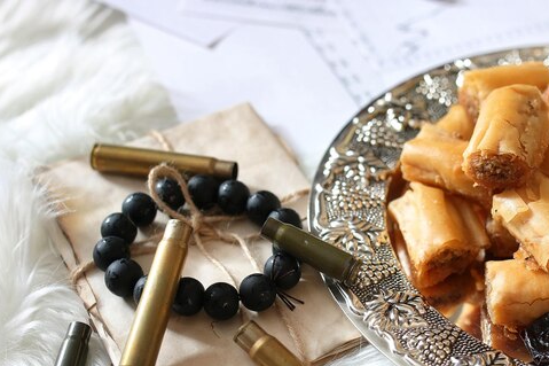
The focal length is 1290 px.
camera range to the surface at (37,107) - 581 millimetres
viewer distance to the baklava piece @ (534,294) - 469 millimetres
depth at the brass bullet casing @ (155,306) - 456 millimetres
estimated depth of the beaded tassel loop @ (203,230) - 516 millimetres
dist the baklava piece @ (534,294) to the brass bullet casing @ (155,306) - 136 millimetres
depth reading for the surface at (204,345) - 470 millimetres
